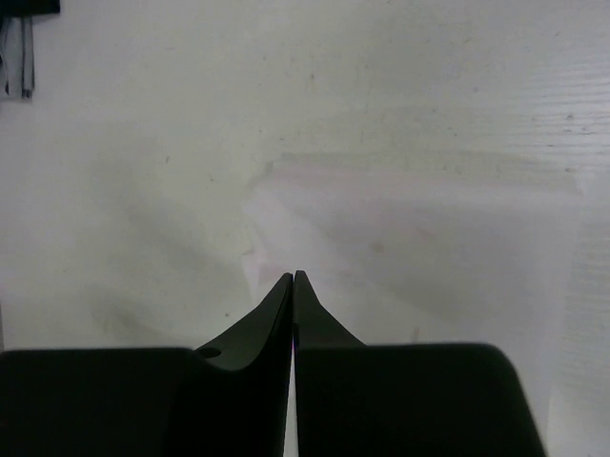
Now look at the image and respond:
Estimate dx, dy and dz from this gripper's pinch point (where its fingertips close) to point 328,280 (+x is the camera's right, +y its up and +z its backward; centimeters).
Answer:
(1.9, -1.2, -8.9)

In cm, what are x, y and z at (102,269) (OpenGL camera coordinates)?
(-21.2, -4.0, -38.7)

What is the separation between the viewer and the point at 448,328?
201 millimetres

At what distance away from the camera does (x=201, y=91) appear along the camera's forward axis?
0.284m

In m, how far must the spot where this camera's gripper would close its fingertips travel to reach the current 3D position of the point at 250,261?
0.129

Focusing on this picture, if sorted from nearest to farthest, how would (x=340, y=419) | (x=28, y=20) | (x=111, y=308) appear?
(x=340, y=419) → (x=111, y=308) → (x=28, y=20)

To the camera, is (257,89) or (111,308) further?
(111,308)

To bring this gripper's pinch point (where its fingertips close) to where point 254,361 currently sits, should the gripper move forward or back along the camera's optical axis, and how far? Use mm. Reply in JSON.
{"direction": "back", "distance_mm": 82}

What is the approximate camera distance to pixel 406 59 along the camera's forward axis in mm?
199

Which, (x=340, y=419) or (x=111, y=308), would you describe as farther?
(x=111, y=308)

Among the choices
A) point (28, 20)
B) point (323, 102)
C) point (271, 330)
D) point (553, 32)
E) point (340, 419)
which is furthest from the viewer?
point (28, 20)

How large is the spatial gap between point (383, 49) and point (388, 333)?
6.34 inches

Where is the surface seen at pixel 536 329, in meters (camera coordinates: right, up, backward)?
(0.110, -0.047, -0.178)

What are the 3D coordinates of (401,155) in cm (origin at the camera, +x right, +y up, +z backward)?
(5.2, 4.2, -20.6)

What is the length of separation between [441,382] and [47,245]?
1.761 ft

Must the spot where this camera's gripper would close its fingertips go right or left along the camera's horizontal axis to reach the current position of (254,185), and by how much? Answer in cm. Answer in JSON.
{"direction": "left", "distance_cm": 3.1}

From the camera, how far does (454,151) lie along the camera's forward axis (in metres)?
0.191

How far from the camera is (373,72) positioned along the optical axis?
0.210m

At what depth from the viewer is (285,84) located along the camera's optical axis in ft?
0.796

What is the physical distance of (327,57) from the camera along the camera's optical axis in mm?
225

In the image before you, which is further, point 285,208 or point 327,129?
point 285,208

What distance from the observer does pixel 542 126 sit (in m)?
0.169

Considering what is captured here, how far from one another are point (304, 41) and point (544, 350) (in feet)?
0.711

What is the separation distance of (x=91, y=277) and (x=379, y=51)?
0.368 m

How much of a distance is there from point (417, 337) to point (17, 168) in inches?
20.97

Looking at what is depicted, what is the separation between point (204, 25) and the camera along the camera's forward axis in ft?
0.908

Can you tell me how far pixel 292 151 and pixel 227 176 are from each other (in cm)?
6.0
